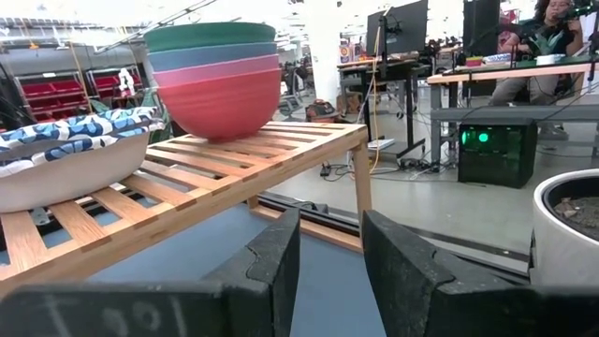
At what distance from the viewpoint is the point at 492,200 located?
1919 mm

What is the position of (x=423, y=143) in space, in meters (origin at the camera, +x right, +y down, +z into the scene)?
(1.115, -0.260, 2.811)

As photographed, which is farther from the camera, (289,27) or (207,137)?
(289,27)

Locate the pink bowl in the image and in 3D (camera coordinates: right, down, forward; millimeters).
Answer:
(220, 98), at (-86, -74, 303)

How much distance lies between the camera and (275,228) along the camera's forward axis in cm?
8.4

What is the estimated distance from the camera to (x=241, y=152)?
308 mm

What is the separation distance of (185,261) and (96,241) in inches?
11.22

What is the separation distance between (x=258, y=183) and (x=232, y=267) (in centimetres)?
18.3

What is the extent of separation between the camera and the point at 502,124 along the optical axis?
1987 millimetres

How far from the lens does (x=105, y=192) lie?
0.216 meters

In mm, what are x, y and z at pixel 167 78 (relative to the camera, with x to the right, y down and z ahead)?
(-137, -92, 293)

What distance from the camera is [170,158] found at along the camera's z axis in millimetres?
302

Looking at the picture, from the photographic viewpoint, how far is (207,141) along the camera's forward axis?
360 millimetres

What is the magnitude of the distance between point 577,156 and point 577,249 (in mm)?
2980

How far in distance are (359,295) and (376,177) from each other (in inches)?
86.61

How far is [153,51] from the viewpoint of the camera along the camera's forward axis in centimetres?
28.8

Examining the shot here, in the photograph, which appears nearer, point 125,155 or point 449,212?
point 125,155

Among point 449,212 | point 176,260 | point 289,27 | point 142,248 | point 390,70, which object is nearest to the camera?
point 142,248
